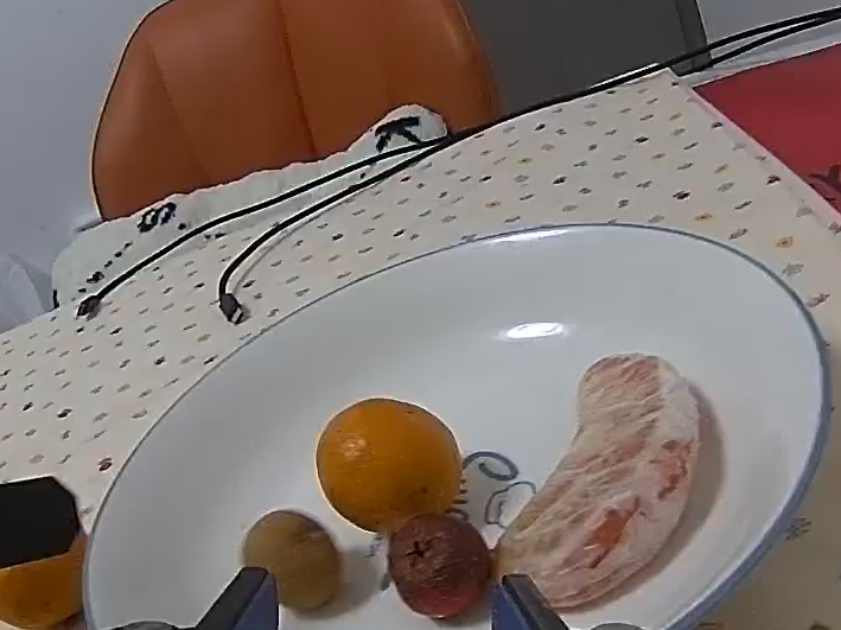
If the brownish-green fruit near (286, 546) were pushed directly toward the centre of the photo, which way would it move in the image, left or right?
a. left
b. right
-> b.
Sweeping your eyes across this photo in one direction, from which side, left or right, should you start so that the brownish fruit near (438, 557) is seen before the brownish-green fruit near (286, 546)?
a. left
b. right
-> b.
